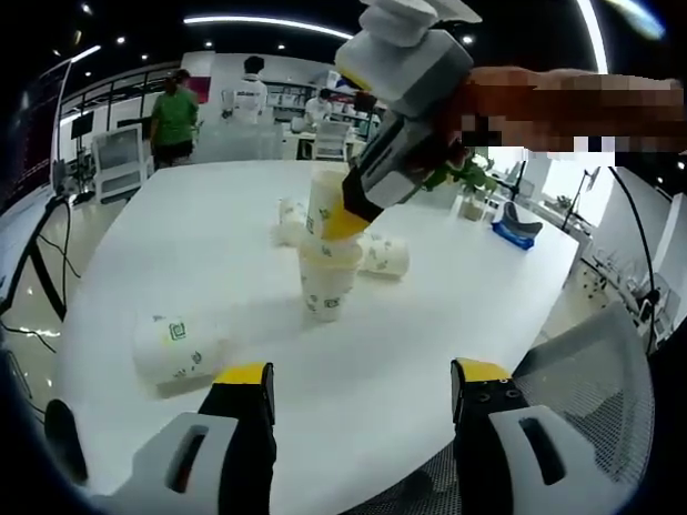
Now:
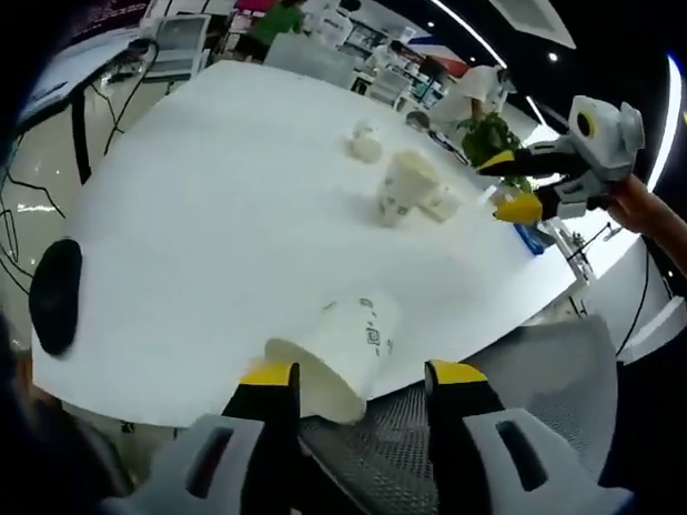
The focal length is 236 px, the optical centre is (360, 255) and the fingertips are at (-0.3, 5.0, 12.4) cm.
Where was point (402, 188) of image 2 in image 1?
[316, 283]
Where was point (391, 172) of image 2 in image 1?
[302, 267]
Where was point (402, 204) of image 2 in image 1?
[326, 298]
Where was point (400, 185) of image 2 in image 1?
[313, 281]
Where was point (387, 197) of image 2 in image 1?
[310, 295]
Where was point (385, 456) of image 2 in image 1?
out of view
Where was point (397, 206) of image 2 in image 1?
[323, 302]
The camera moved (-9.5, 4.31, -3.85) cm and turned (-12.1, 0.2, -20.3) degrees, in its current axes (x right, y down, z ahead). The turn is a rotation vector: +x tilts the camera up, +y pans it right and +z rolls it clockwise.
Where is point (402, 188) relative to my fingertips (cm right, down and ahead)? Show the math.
Match in image 1: (316, 283)
Lens distortion: small
Without the rotation = (316, 283) rotated by (12.1, -0.2, 20.3) degrees = (317, 217)
Disparity in x = 317 − 402 = -85 px
Pixels from centre = 317 − 360 = -43 px
Depth = (focal length × move right − pixels from centre × move ahead) ÷ disparity = (236 × (-9.5) − (-43) × (-3.85)) ÷ (-85) = (-2242 − 165.55) ÷ (-85) = -2407.55 ÷ (-85) = 28.3 cm
Right of the camera ≈ 5.2 cm
Down from the camera ≈ -8.5 cm
From the fingertips = (right, down, depth) − fingertips = (5.2, -8.5, 28.3) − (-0.3, 5.0, 12.4) = (5.5, -13.5, 15.9) cm
Would closing now pinch that exact spot? no
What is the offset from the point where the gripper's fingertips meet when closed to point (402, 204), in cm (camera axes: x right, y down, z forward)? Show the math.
Match in image 1: (326, 298)
Lens distortion: small
Without the rotation = (326, 298) rotated by (12.1, -0.2, 20.3) degrees = (322, 234)
Disparity in x = 322 − 402 = -80 px
Pixels from centre = 322 − 360 = -38 px
Depth = (focal length × move right − pixels from centre × move ahead) ÷ disparity = (236 × (-9.5) − (-38) × (-3.85)) ÷ (-80) = (-2242 − 146.3) ÷ (-80) = -2388.3 ÷ (-80) = 29.9 cm
Right of the camera ≈ 5.4 cm
Down from the camera ≈ -6.6 cm
From the fingertips = (right, down, depth) − fingertips = (5.4, -6.6, 29.9) − (-0.3, 5.0, 12.4) = (5.7, -11.6, 17.5) cm
Would closing now pinch that exact spot? no
